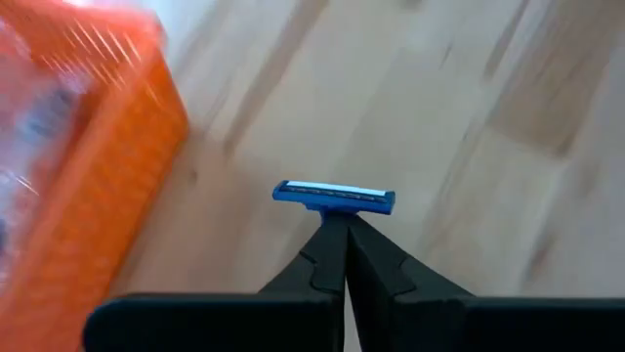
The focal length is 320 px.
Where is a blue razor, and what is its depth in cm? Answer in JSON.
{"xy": [333, 196], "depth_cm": 9.9}
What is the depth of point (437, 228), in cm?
13.6
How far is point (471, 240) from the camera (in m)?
0.134
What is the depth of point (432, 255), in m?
0.133
